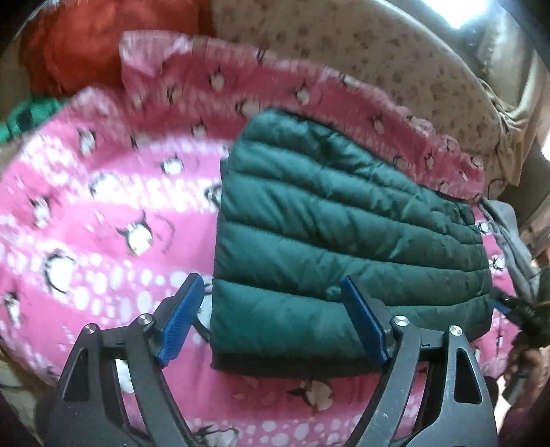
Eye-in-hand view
please estimate depth for the spot at pixel [266, 133]
Options: 10 cm | 19 cm
19 cm
If I drew a straight line from the spot at pixel [338, 327] to the spot at pixel [445, 180], how long would it be?
Options: 28 cm | 58 cm
58 cm
depth from camera for the spot at pixel [280, 384]
Options: 9 cm | 3 cm | 5 cm | 15 cm
15 cm
From where the camera is, is the spot at pixel [255, 113] the more distant one compared to the spot at pixel [338, 327]?
Options: Yes | No
Yes
